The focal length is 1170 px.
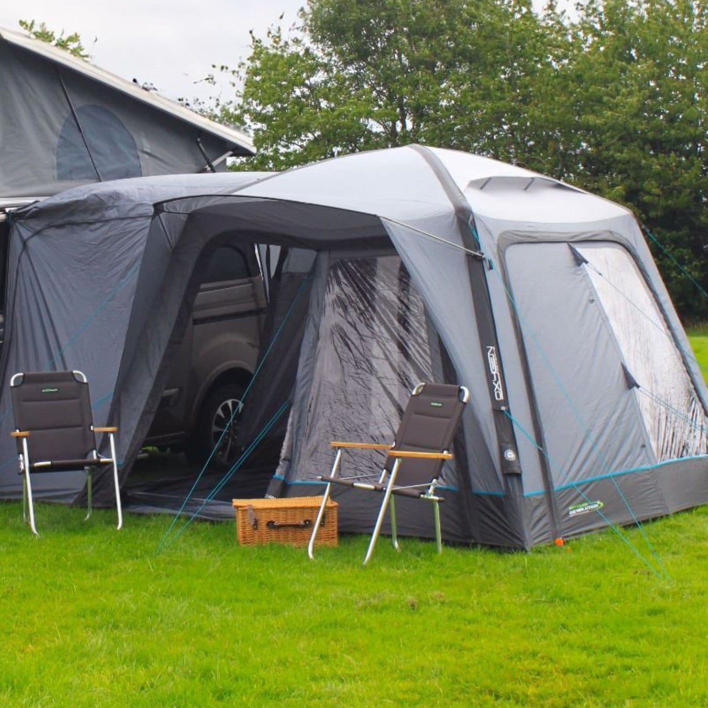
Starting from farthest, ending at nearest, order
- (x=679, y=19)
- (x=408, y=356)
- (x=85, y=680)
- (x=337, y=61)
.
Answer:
(x=337, y=61) > (x=679, y=19) > (x=408, y=356) > (x=85, y=680)

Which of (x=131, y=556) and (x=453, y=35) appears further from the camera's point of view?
(x=453, y=35)

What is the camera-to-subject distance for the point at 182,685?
4.50 m

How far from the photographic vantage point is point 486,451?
6810 mm

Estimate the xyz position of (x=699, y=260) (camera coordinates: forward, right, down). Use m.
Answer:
(29.39, 8.67, -2.34)

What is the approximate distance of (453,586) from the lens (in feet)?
19.5

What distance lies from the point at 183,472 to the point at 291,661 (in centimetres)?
472

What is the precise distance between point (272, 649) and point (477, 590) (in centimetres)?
132

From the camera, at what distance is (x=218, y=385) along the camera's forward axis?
30.7 feet

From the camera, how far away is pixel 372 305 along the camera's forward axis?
25.4ft

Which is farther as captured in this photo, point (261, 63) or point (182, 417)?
point (261, 63)

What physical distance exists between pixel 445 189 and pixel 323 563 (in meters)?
2.47

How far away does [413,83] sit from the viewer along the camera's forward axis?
34.2 m

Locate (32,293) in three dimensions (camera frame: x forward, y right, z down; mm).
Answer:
(8482, -2351, -440)

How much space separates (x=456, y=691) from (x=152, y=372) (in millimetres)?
4150

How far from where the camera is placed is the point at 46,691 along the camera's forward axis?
4.45 m

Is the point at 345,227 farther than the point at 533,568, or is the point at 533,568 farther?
the point at 345,227

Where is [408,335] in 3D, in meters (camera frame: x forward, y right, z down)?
(7.63, 0.36, -0.12)

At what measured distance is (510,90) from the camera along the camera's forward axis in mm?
32936

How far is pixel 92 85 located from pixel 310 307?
393 cm

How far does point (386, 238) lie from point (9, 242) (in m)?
2.88

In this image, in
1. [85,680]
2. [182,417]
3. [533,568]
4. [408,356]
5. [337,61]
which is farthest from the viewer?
[337,61]

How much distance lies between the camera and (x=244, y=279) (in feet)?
31.6
